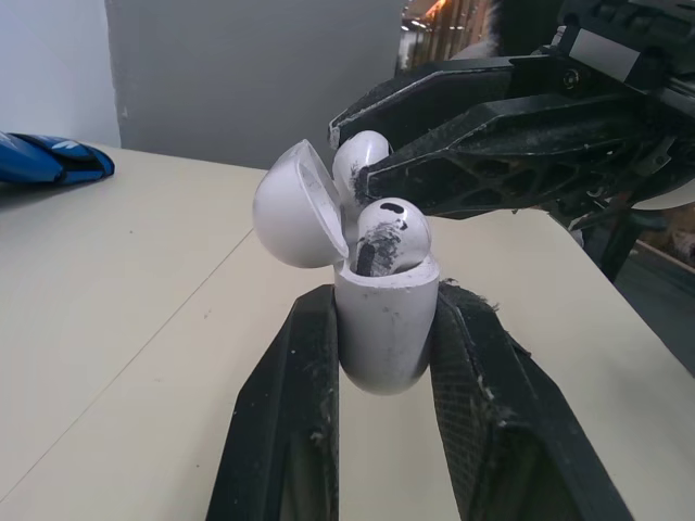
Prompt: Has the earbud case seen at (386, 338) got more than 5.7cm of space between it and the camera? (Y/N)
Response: Y

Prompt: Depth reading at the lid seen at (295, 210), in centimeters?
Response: 7.6cm

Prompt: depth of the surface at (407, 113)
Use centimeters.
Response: 10.2cm

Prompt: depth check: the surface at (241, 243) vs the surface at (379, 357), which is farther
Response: the surface at (241, 243)

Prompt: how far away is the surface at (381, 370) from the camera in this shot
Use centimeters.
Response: 8.1cm

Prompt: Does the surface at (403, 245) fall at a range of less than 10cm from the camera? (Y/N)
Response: Y

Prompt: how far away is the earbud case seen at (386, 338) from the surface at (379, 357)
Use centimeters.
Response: 0.5cm

